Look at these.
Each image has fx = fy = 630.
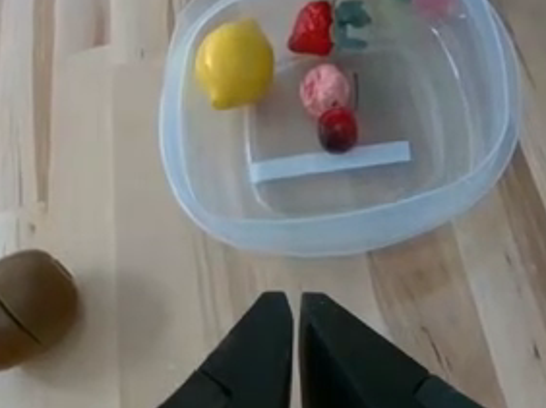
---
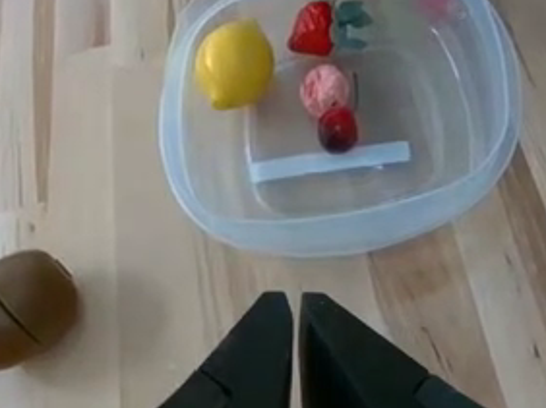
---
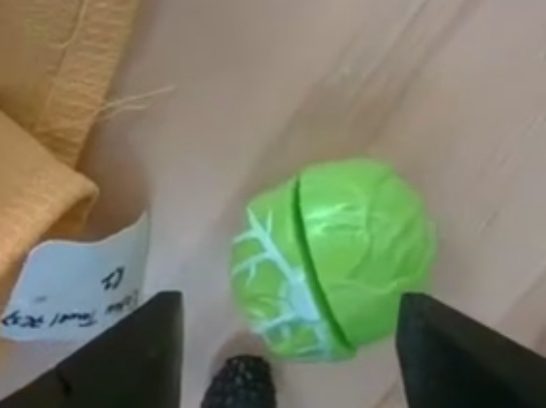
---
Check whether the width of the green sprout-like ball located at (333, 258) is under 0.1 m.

Yes

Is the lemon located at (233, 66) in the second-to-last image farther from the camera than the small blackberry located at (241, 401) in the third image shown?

Yes

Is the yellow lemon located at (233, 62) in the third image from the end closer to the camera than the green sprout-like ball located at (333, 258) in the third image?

No

